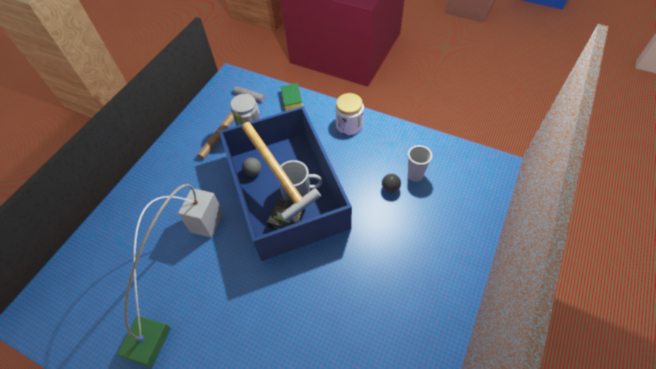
[request] Please give distance of the mug at (297, 176) from the jar at (349, 113). Reply in plain English.
[reply] Somewhere around 0.8ft.
[request] For this image, determine the depth of the jar at (349, 113). Reply in plain English.
[reply] Roughly 4.2ft.
[request] What's the depth to the hammer at (227, 122)? Reply in plain English.
[reply] That's 4.5ft.
[request] 8ft: is the spot at (430, 332) farther than that from the camera?
[reply] No.
